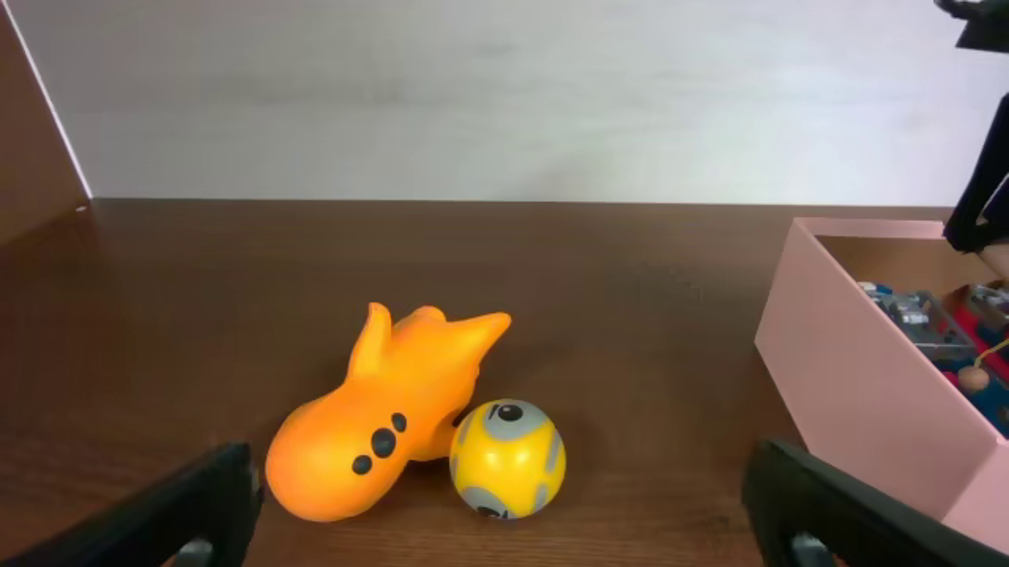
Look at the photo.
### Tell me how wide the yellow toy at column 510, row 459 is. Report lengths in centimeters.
5.7 cm

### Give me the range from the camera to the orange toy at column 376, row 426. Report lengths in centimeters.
24.4 cm

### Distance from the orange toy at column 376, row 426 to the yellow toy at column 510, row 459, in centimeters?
6.6 cm

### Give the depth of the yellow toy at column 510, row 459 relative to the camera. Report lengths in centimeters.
23.9 cm

